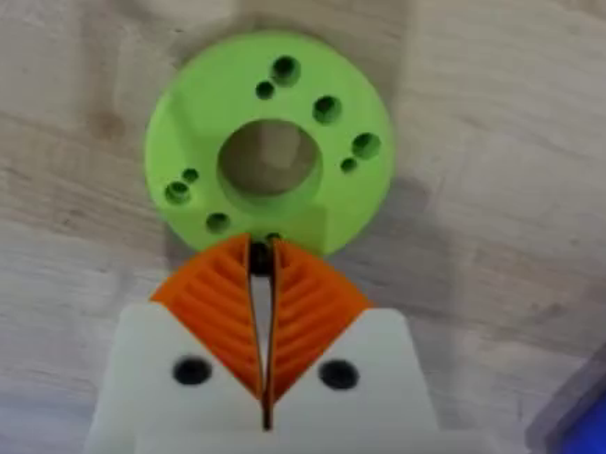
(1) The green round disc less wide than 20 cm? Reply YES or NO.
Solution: YES
